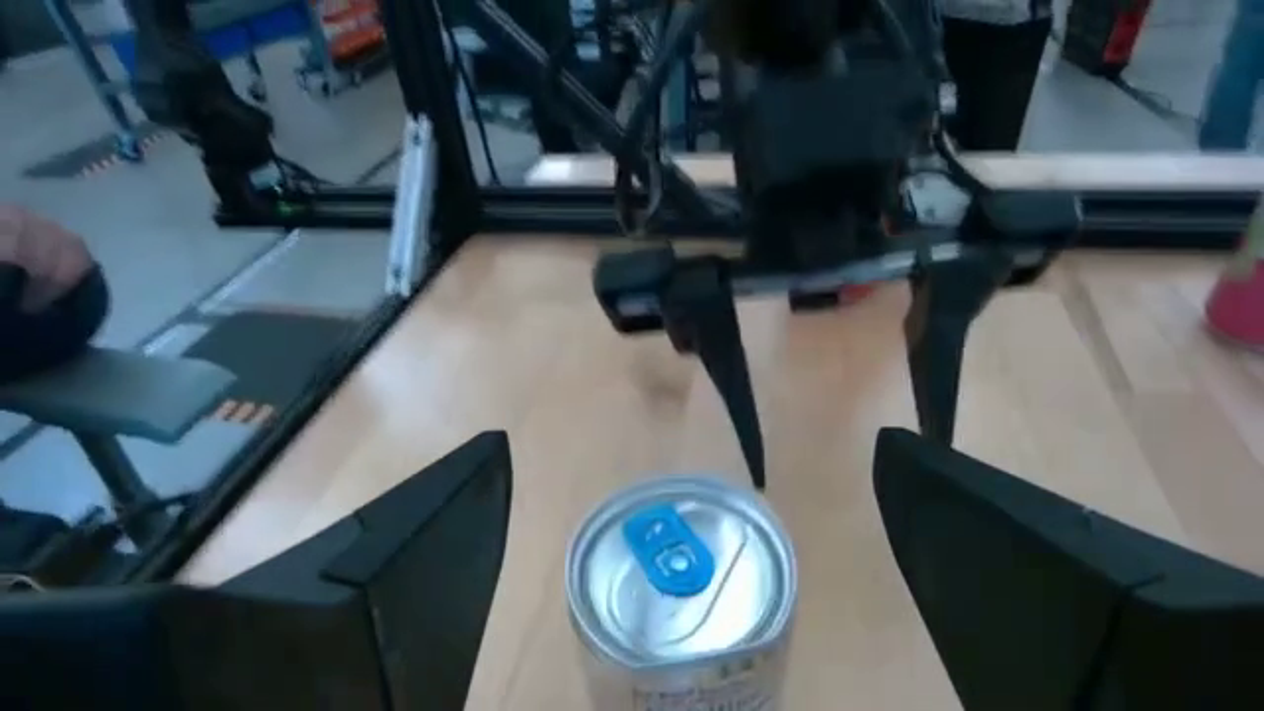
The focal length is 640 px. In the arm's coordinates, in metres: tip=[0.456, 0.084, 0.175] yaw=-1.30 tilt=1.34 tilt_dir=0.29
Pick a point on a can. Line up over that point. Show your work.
Can: pixel (682, 573)
Where the gripper would land: (698, 615)
Error right in the image ≈ -0.003 m
Error up in the image ≈ 0.008 m
Image right, in the arm's axes = (cos(yaw), sin(yaw)) = (cos(-1.30), sin(-1.30)) = (0.267, -0.964)
Image up, in the arm's axes = (-sin(yaw), cos(yaw)) = (0.964, 0.267)
Move = error right · image right + error up · image up = -0.003 · (0.267, -0.964) + 0.008 · (0.964, 0.267) = (0.007, 0.005) m
New position = tip + move = (0.456, 0.084) + (0.007, 0.005) = (0.463, 0.089) m
Distance to move = √(0.007² + 0.005²) = 0.009 m
Lined up before moving (within 0.02 m)? 0.009 < 0.02, so yes
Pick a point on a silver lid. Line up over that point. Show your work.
Silver lid: pixel (652, 629)
Where the gripper would land: (698, 615)
Error right in the image ≈ -0.010 m
Error up in the image ≈ -0.002 m
Image right, in the arm's axes = (cos(yaw), sin(yaw)) = (cos(-1.30), sin(-1.30)) = (0.267, -0.964)
Image up, in the arm's axes = (-sin(yaw), cos(yaw)) = (0.964, 0.267)
Move = error right · image right + error up · image up = -0.010 · (0.267, -0.964) + (-0.002) · (0.964, 0.267) = (-0.005, 0.009) m
New position = tip + move = (0.456, 0.084) + (-0.005, 0.009) = (0.451, 0.093) m
Distance to move = √((-0.005)² + 0.009²) = 0.010 m
Lined up before moving (within 0.02 m)? 0.010 < 0.02, so yes
